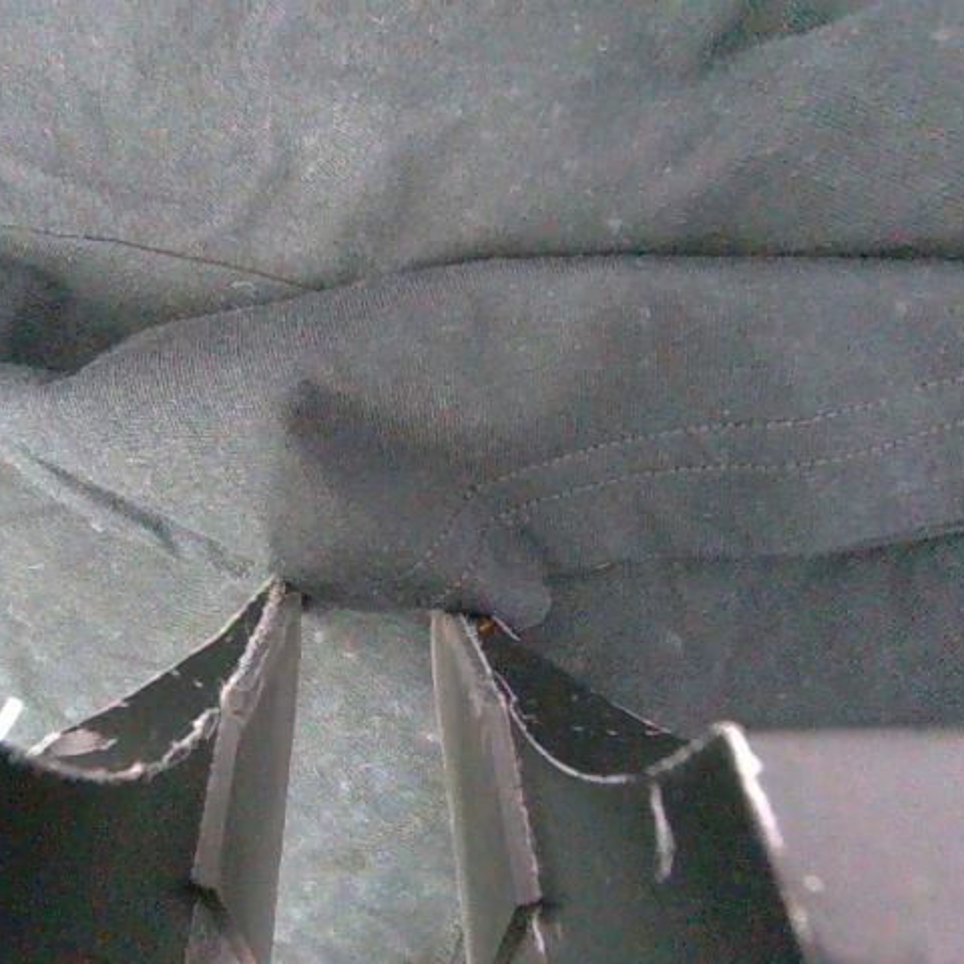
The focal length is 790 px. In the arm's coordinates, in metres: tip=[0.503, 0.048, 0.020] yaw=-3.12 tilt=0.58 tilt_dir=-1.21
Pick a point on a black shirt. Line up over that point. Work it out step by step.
Black shirt: pixel (527, 422)
Where the gripper would land: (364, 593)
Gap right in the picture ≈ 0.029 m
Gap up in the picture ≈ 0.035 m
Picture right, in the arm's axes = (cos(yaw), sin(yaw)) = (cos(-3.12), sin(-3.12)) = (-1.000, -0.022)
Picture up, in the arm's axes = (-sin(yaw), cos(yaw)) = (0.022, -1.000)
Move = gap right × picture right + gap up × picture up = 0.029 × (-1.000, -0.022) + 0.035 × (0.022, -1.000) = (-0.028, -0.036) m
Target = tip + move = (0.503, 0.048) + (-0.028, -0.036) = (0.475, 0.012) m
Distance to move = √((-0.028)² + (-0.036)²) = 0.046 m
Lined up before moving (within 0.02 m)? 0.046 ≥ 0.02, so no
